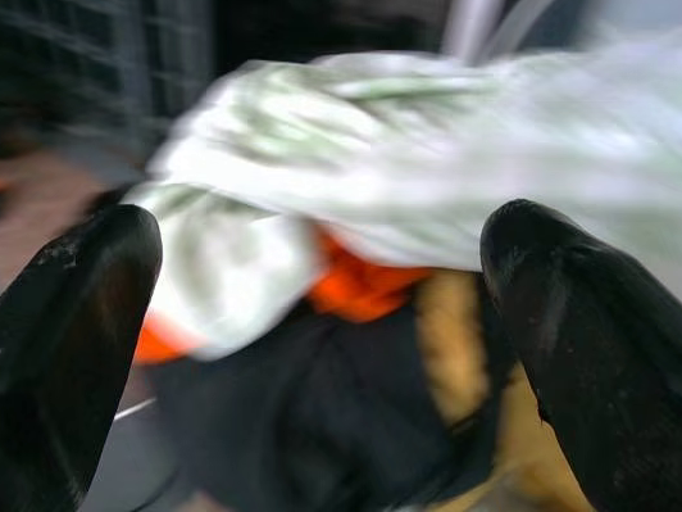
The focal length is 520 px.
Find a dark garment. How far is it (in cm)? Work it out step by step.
Pixel: (316, 418)
Edge pixels: (160, 408), (496, 408)
Size in pixels = 496 − 160 = 336 px
Actual size ≈ 18.1 cm
Distance from the camera = focal length × actual size ÷ size in pixels = 520 × 18.1 ÷ 336 = 28.0 cm
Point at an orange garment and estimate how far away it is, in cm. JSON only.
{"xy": [358, 290], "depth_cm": 29.0}
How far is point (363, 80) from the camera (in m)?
0.316
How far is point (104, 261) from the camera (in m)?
0.077
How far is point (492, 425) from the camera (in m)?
0.265
